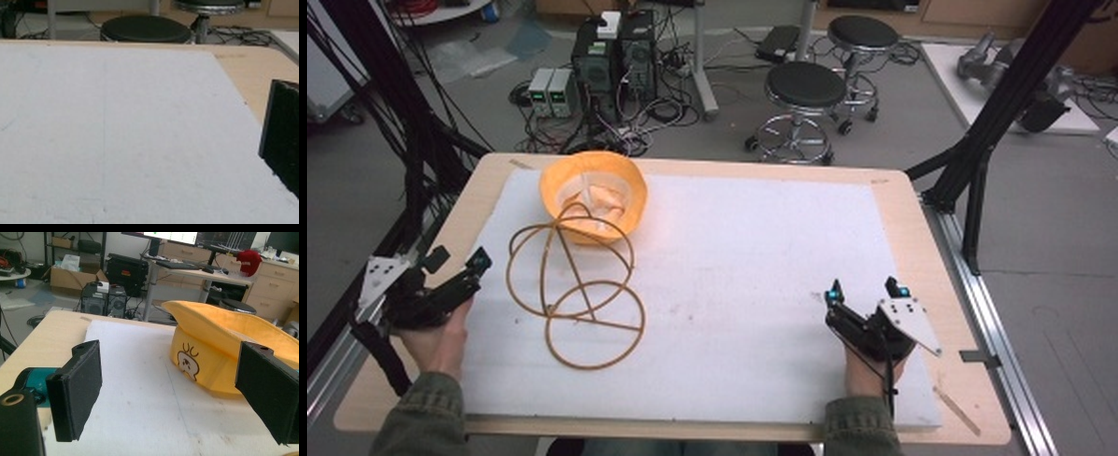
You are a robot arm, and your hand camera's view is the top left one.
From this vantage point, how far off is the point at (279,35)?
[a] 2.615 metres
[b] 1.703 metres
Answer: a
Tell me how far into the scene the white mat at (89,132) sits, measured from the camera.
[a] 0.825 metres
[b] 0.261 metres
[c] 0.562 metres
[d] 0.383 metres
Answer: b
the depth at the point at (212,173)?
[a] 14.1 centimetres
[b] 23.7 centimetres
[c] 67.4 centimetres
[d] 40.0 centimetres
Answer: b
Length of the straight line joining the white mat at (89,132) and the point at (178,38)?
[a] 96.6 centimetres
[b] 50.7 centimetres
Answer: a
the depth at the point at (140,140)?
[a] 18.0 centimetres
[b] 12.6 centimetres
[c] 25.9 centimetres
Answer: c
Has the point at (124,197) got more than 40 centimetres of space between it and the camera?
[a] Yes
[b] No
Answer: b
